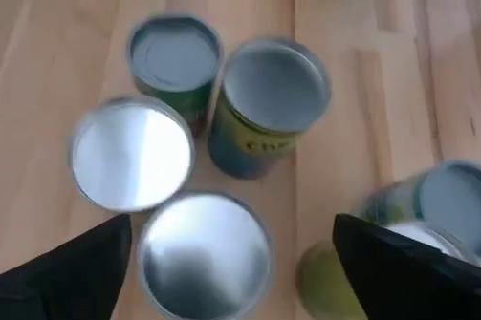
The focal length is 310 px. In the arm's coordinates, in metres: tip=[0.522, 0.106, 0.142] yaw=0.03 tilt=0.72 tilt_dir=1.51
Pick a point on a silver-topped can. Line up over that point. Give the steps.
Silver-topped can: at (206, 251)
Spot straight below the gripper: (222, 242)
Error right in the picture ≈ -0.007 m
Error up in the picture ≈ -0.005 m
Picture right, in the arm's axes = (cos(yaw), sin(yaw)) = (cos(0.03), sin(0.03)) = (1.000, 0.030)
Picture up, in the arm's axes = (-sin(yaw), cos(yaw)) = (-0.030, 1.000)
Move = error right × picture right + error up × picture up = -0.007 × (1.000, 0.030) + (-0.005) × (-0.030, 1.000) = (-0.007, -0.005) m
Goal = tip + move = (0.522, 0.106) + (-0.007, -0.005) = (0.515, 0.101) m
Length of the move = √((-0.007)² + (-0.005)²) = 0.009 m
Lined up already (within 0.02 m)? 0.009 < 0.02, so yes
